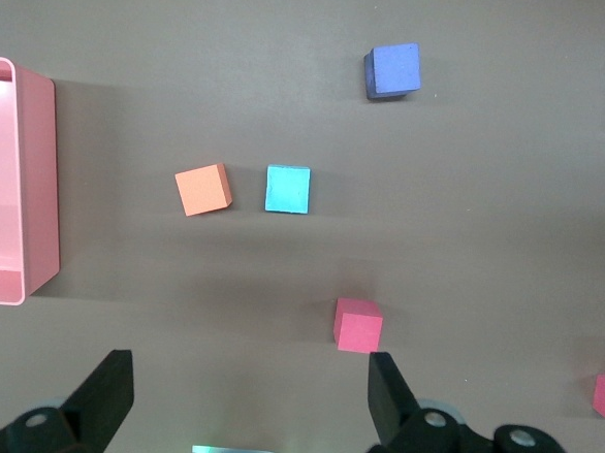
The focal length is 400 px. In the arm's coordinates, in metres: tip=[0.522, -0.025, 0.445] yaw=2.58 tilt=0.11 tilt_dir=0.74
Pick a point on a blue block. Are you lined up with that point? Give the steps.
Blue block: pixel (287, 192)
Going straight down, the gripper lands at: (278, 200)
Gap right in the picture ≈ 0.012 m
Gap up in the picture ≈ 0.011 m
Picture right, in the arm's axes = (cos(yaw), sin(yaw)) = (cos(2.58), sin(2.58)) = (-0.846, 0.533)
Picture up, in the arm's axes = (-sin(yaw), cos(yaw)) = (-0.533, -0.846)
Move = gap right · picture right + gap up · picture up = 0.012 · (-0.846, 0.533) + 0.011 · (-0.533, -0.846) = (-0.016, -0.003) m
Goal = tip + move = (0.522, -0.025) + (-0.016, -0.003) = (0.506, -0.028) m
Distance to move = √((-0.016)² + (-0.003)²) = 0.016 m
Lined up (within 0.02 m)? 0.016 < 0.02, so yes
